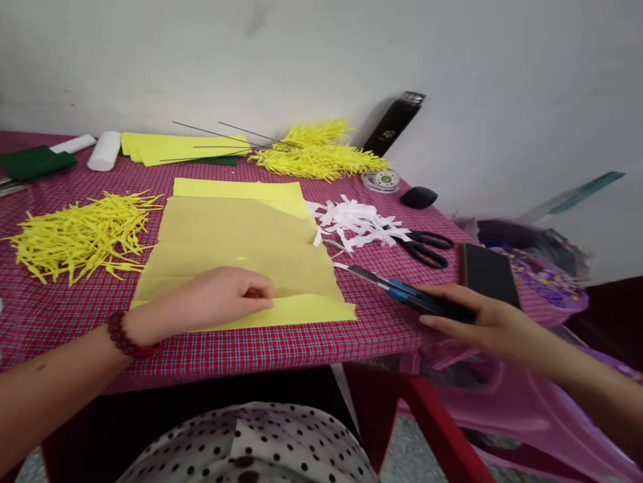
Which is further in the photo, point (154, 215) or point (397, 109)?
point (397, 109)

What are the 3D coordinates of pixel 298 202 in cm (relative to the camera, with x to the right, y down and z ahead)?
(-4.6, -10.0, 41.0)

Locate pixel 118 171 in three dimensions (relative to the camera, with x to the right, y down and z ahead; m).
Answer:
(-0.381, -0.180, 0.318)

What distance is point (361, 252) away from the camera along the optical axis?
376 mm

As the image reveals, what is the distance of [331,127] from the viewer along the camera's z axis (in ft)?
1.734

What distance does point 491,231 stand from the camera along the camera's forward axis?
4.902 feet

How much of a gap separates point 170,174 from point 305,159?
0.290 meters

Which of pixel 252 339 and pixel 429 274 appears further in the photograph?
pixel 429 274

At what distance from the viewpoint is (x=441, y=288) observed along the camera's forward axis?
292 mm

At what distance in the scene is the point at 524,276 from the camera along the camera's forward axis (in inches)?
34.28

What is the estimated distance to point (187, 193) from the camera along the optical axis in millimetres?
331

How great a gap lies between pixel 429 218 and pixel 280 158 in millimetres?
357

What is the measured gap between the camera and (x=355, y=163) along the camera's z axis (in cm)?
52.0

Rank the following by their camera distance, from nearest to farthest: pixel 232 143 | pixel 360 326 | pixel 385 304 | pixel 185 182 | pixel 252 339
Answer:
pixel 252 339, pixel 360 326, pixel 385 304, pixel 185 182, pixel 232 143

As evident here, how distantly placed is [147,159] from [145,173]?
2.03 inches

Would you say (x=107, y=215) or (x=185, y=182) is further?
(x=185, y=182)

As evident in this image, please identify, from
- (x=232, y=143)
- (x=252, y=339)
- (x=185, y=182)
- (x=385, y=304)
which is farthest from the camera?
(x=232, y=143)

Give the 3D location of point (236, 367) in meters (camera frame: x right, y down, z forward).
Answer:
(-0.084, 0.169, 0.199)

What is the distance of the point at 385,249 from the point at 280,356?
269 millimetres

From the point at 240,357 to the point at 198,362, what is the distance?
41 millimetres

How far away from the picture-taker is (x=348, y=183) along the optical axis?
0.534m

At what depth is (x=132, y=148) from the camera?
0.353 m

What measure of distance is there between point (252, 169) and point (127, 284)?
1.267 feet
